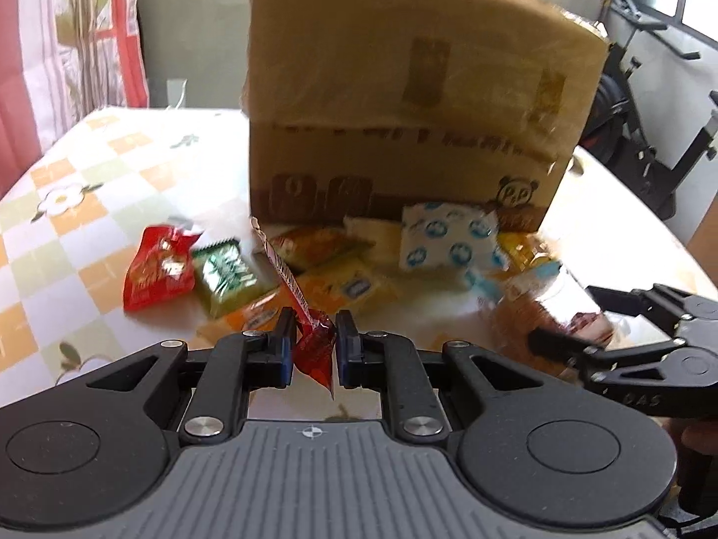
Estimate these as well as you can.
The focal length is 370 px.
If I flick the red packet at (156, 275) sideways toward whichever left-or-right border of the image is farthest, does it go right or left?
right

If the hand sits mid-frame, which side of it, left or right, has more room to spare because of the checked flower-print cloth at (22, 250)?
right

